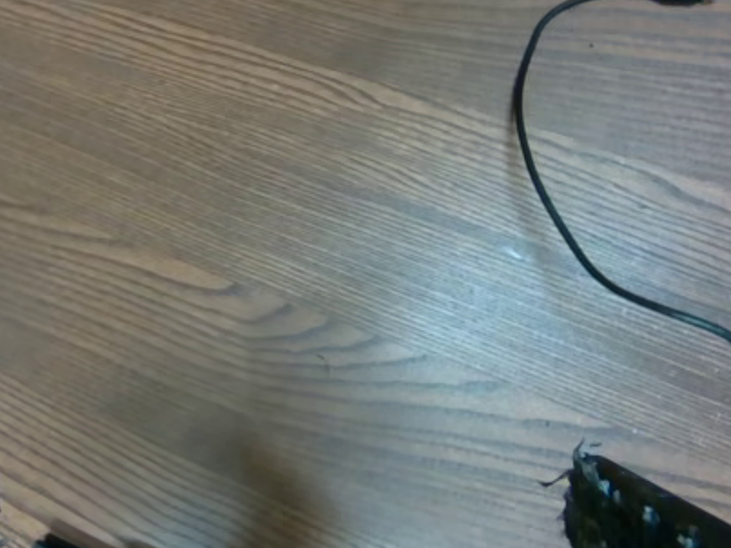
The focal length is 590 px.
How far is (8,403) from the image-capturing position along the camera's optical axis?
15.13 inches

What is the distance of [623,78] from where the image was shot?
1.337 ft

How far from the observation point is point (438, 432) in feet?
1.252

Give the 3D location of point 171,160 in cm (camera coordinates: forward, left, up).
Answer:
(40.4, 13.8, 8.1)

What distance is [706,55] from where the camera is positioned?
409mm

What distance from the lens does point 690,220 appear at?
1.299ft

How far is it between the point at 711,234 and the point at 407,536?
266mm

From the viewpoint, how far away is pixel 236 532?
0.374 meters

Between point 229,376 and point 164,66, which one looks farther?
point 164,66

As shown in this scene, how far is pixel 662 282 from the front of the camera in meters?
0.392

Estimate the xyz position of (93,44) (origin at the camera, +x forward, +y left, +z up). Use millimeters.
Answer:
(416, 203, 172)

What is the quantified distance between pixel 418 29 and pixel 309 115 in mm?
95

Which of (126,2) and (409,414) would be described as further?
(126,2)

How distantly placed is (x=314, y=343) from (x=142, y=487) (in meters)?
0.151

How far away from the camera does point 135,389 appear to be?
15.16 inches

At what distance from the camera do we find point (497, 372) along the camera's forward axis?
386mm

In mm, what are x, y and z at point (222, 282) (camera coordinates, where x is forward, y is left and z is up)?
(393, 98, -6)

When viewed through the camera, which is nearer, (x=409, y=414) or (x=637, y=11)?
(x=409, y=414)

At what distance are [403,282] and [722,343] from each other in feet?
0.638

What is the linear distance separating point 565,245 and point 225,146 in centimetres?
23.5

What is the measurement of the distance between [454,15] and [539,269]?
0.182 metres
